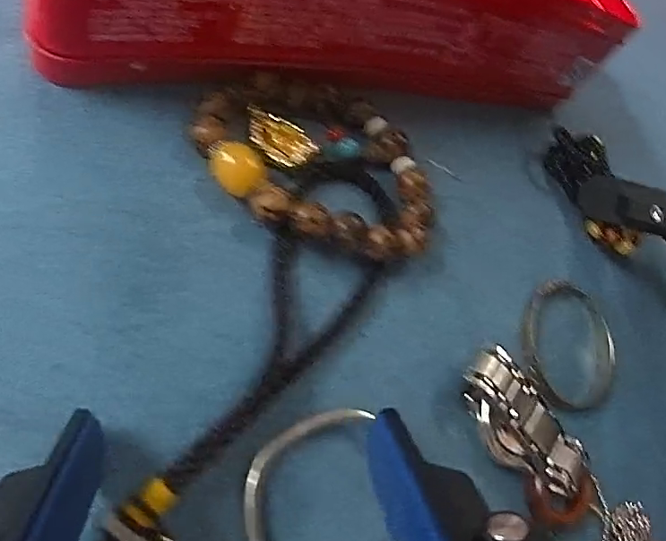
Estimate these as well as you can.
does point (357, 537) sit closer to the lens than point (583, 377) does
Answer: Yes.
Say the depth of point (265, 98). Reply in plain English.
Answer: From where the picture was taken, point (265, 98) is about 17.1 cm away.
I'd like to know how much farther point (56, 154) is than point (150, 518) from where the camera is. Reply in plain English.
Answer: In this image, point (56, 154) is behind point (150, 518) by roughly 3.0 cm.
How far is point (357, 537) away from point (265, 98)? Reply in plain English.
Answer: Straight-line distance, point (357, 537) to point (265, 98): 13.4 cm.
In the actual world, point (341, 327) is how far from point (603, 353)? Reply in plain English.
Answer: The distance separating point (341, 327) and point (603, 353) is roughly 12.2 cm.
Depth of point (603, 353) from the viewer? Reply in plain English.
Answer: The distance between the lens and point (603, 353) is 20.5 cm.
